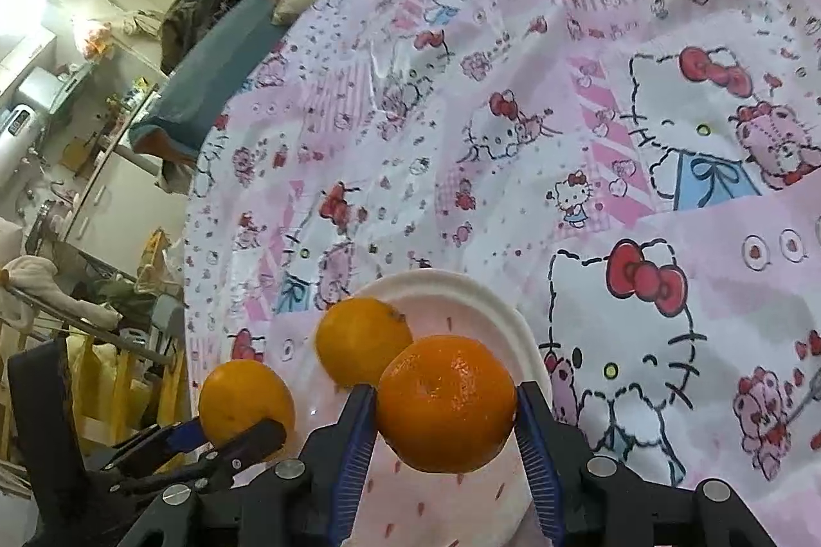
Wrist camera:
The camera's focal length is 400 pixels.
Prompt: need width of the mandarin at (445, 398)
Give it in m. Answer in JSON.
Response: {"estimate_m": 0.039}

Prompt: I'd like the distance from the camera to the pink cartoon-print cloth. Give it in m. Answer in JSON.
Response: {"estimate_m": 0.191}

